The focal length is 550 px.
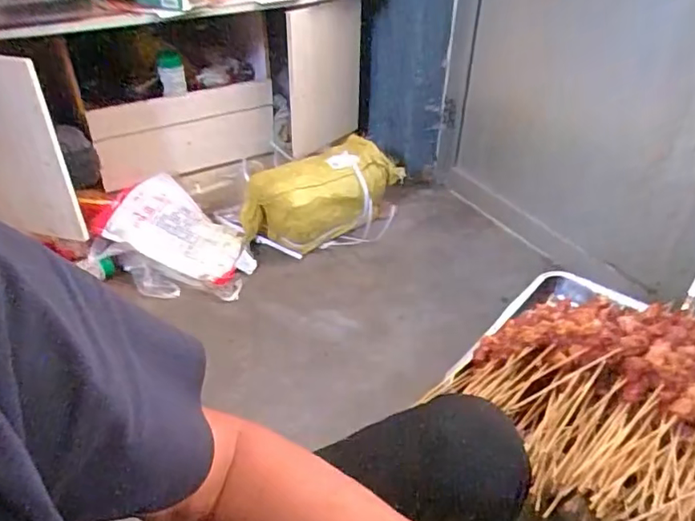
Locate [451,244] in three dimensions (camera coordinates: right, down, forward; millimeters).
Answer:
(277, -44, 1480)

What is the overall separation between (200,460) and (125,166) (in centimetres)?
115.5

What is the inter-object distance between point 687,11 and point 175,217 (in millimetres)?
1147

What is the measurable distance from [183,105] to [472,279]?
0.802m

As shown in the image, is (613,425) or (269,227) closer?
(613,425)

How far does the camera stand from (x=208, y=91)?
51.76 inches

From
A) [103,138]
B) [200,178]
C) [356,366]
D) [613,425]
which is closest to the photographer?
[613,425]

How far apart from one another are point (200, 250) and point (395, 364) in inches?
20.58

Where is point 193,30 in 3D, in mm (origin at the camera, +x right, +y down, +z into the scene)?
(-383, -574, 1368)

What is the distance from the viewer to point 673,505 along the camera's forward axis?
0.509 m

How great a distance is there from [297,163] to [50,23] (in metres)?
0.591

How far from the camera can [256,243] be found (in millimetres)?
1390

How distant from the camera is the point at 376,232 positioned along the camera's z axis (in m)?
1.469

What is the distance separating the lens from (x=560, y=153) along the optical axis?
1627 millimetres

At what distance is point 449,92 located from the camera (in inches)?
66.12

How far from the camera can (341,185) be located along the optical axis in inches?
53.66

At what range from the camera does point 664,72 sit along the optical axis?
124.1cm

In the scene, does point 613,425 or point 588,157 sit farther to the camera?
point 588,157

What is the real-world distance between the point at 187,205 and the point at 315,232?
1.054 ft

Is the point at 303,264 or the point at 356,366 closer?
the point at 356,366

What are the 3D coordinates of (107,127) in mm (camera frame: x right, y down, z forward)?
(-560, -312, 1280)

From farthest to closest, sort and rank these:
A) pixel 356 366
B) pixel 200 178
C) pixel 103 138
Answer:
pixel 200 178 → pixel 103 138 → pixel 356 366

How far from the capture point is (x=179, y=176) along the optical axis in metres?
1.397
